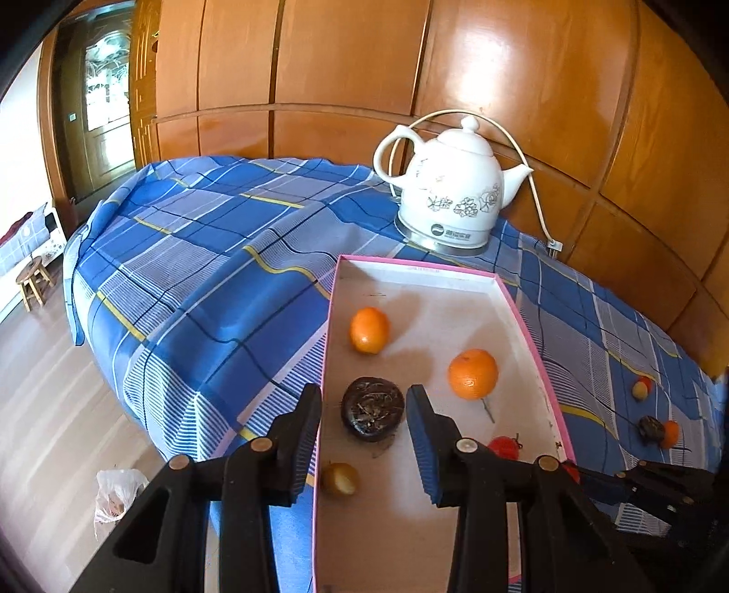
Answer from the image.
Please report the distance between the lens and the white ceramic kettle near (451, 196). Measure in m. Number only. 0.319
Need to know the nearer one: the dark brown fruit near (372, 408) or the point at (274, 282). dark brown fruit near (372, 408)
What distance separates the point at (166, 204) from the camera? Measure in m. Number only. 0.428
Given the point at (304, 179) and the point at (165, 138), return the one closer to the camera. point at (304, 179)
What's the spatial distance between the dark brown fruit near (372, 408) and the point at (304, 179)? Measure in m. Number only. 0.509
